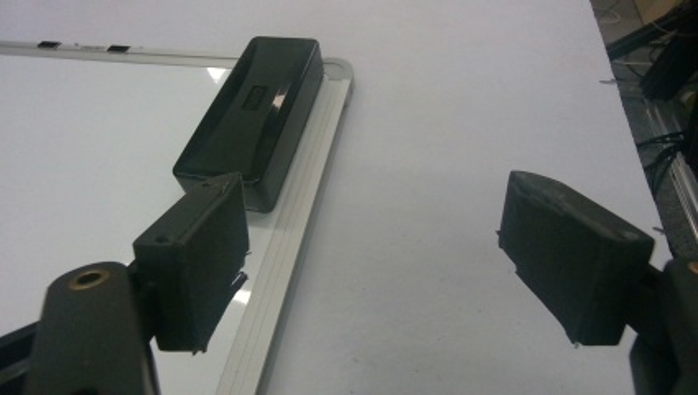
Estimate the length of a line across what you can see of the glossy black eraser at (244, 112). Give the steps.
Actual span ≈ 5.6 cm
Opposite edges: (213, 100), (301, 134)
Span in the image = √((301 - 213)² + (134 - 100)²) = 94 px
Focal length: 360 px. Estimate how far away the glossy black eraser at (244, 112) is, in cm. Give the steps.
Distance = focal length · actual span / span in the image = 360 · 5.6 / 94 = 21.4 cm
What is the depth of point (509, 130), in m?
0.235
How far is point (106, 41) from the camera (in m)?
0.332
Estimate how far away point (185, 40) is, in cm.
32.5
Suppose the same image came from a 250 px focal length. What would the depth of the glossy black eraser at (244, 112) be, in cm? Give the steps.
Distance = focal length · actual span / span in the image = 250 · 5.6 / 94 = 14.9 cm
